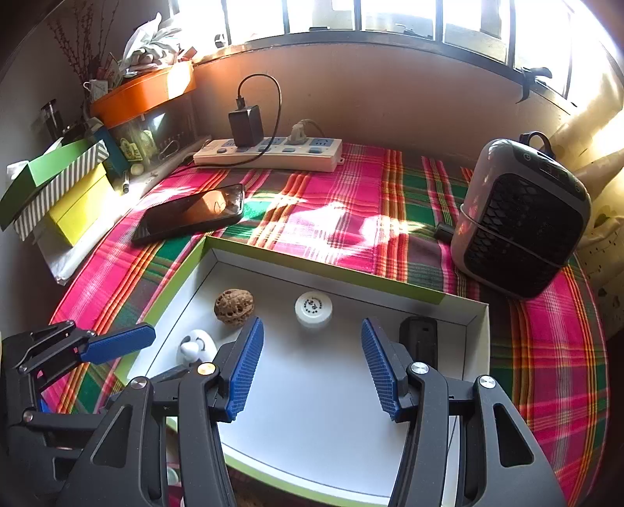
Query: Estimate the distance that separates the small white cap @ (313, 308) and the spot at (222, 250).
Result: 0.101 m
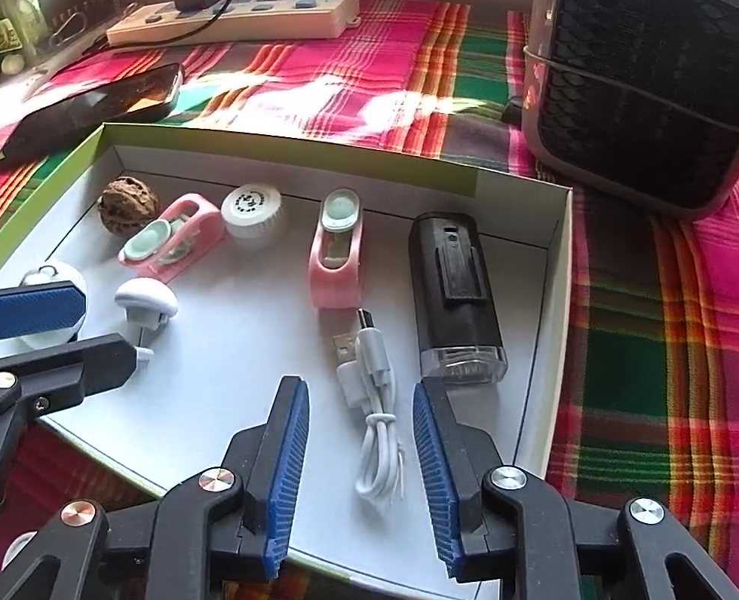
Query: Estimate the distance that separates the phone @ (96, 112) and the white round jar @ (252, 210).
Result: 0.198 m
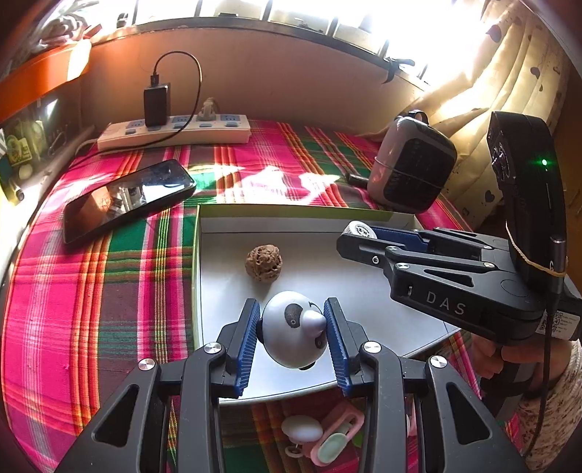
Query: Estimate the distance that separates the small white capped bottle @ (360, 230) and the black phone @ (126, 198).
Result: 0.228 m
